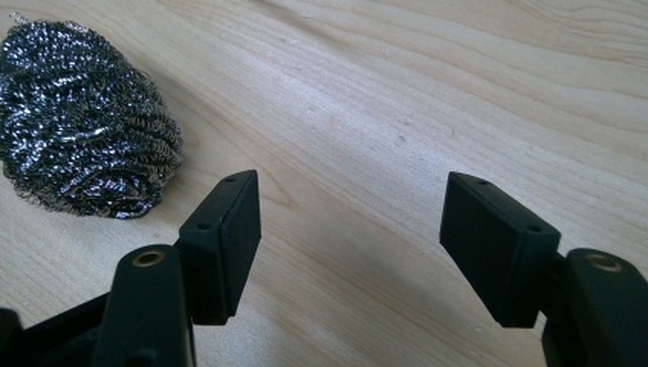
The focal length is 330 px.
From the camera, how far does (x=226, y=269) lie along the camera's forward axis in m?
0.073

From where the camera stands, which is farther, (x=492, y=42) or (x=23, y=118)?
(x=492, y=42)

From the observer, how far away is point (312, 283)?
0.413ft

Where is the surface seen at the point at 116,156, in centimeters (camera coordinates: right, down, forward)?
(-6.2, -0.8, 10.0)

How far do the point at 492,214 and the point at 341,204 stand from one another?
0.210 feet

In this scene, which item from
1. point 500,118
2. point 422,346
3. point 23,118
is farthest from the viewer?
point 500,118

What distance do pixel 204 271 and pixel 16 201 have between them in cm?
12.0

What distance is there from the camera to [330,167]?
0.137m

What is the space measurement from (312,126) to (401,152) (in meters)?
0.039

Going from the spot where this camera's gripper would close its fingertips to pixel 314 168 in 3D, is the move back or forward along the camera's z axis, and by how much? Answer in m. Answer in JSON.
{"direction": "forward", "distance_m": 0.025}

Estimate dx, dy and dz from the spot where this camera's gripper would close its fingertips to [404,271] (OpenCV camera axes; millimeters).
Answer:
(22, 25, 15)

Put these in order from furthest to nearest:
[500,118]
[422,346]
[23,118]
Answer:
[500,118] > [422,346] > [23,118]

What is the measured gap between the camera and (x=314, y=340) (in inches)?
4.75

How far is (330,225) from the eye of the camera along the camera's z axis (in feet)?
0.431

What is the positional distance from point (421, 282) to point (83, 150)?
0.396 feet

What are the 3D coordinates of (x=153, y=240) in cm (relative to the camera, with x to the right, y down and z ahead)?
(-6.7, 2.2, 13.1)

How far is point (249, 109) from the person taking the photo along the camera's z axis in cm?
14.4

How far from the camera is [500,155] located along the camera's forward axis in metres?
0.138

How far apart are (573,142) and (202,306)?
0.155 meters

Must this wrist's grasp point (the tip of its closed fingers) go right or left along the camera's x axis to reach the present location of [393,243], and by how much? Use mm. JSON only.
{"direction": "right", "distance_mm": 19}

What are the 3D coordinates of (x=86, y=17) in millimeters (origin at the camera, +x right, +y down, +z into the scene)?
(-112, -79, 156)

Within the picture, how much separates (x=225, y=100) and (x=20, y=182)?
7.6 centimetres

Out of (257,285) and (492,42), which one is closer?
(257,285)

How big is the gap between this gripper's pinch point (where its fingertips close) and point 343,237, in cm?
2.2

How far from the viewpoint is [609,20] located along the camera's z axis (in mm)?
153

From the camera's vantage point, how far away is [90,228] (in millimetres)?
132

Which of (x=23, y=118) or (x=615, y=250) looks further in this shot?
(x=615, y=250)
